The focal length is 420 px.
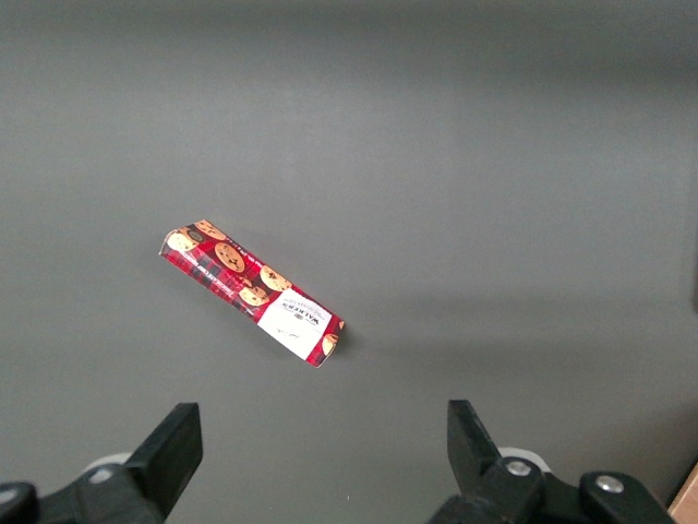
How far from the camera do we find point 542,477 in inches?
3.73

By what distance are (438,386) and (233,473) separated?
32.0 centimetres

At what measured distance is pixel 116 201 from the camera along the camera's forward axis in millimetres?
534

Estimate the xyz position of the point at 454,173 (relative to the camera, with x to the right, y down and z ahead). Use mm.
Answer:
(128, -118, 528)

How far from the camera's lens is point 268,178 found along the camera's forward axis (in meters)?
0.53

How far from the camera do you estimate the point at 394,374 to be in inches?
22.74

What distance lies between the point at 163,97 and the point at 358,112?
239 mm

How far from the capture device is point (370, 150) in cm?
52.3

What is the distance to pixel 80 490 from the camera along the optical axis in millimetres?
93

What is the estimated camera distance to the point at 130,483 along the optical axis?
0.308 ft

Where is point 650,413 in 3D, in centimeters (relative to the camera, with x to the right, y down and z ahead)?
(41.7, 20.3, 58.7)

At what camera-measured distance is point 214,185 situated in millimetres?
531

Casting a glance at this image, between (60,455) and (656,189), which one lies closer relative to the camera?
(656,189)

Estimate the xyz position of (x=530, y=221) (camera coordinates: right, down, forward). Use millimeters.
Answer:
(228, -59, 538)

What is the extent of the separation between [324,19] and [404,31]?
0.10 metres

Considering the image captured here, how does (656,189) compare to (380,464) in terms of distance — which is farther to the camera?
(380,464)

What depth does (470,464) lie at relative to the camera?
0.364 feet

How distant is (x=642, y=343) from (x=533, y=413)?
17.3 cm

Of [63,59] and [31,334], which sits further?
[31,334]

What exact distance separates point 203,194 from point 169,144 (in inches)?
2.86

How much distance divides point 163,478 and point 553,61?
0.57 metres
